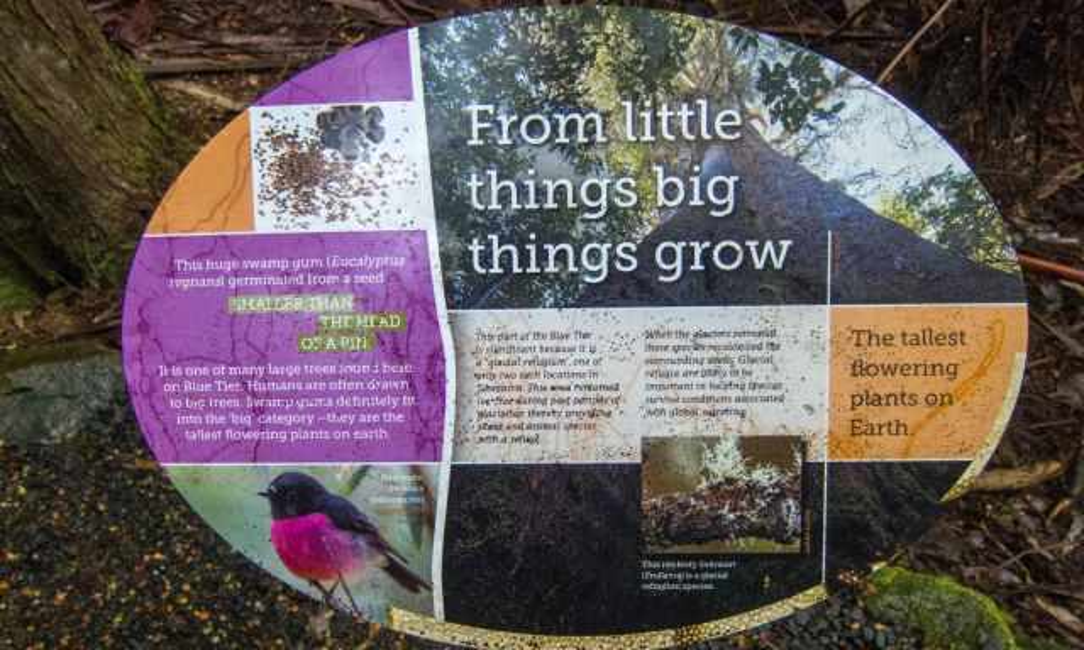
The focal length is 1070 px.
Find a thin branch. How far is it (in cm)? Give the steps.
Position in the image: (204, 95)
Opposite edges: (161, 82), (244, 107)
Size in pixels = sqrt((244 - 161)^2 + (107 - 82)^2) = 87 px
Actual size ≈ 9.8 cm
Depth = focal length * actual size / size in pixels = 1070 * 9.8 / 87 = 120.5 cm
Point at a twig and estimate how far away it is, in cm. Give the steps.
Position in the image: (217, 65)
Opposite edges: (139, 68), (309, 58)
Size in pixels = sqrt((309 - 139)^2 + (68 - 58)^2) = 170 px
Actual size ≈ 19.3 cm
Depth = focal length * actual size / size in pixels = 1070 * 19.3 / 170 = 121.5 cm
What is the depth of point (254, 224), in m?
0.908
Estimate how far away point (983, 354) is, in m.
0.910
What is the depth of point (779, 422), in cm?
91.9
